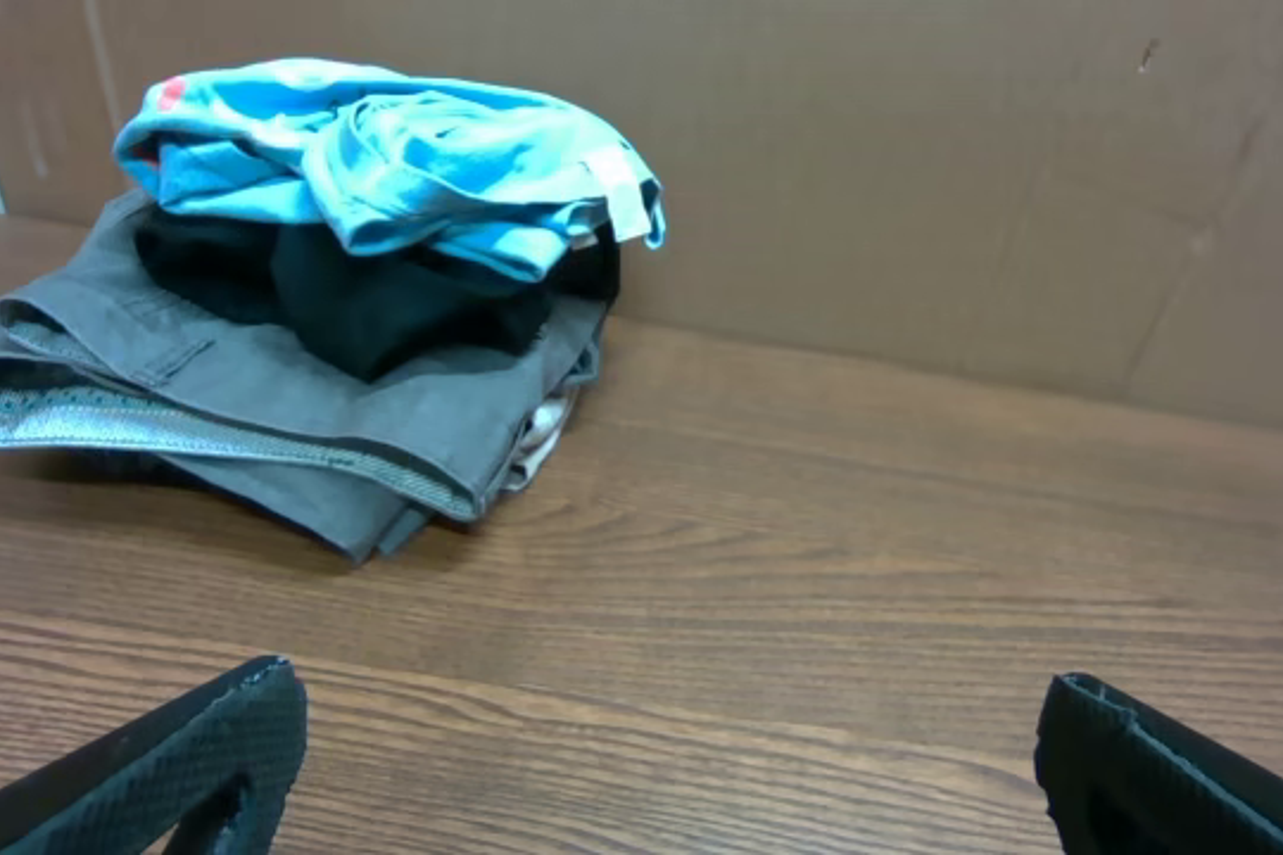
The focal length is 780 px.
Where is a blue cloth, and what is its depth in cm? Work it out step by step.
Pixel: (466, 167)
Endpoints: (131, 120), (660, 209)
Apparent size = sqrt((660 - 131)**2 + (209 - 120)**2) = 536 px
Real size ~ 24.9 cm
Distance = focal length * real size / apparent size = 780 * 24.9 / 536 = 36.2 cm
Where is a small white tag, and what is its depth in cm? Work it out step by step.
Pixel: (609, 167)
Endpoints: (601, 148), (637, 235)
Apparent size = sqrt((637 - 601)**2 + (235 - 148)**2) = 94 px
Real size ~ 4.6 cm
Distance = focal length * real size / apparent size = 780 * 4.6 / 94 = 38.2 cm
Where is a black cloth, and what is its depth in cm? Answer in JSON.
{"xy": [381, 307], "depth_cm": 32.7}
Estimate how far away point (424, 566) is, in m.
0.346
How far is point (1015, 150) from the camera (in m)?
0.549
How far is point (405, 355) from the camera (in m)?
0.340
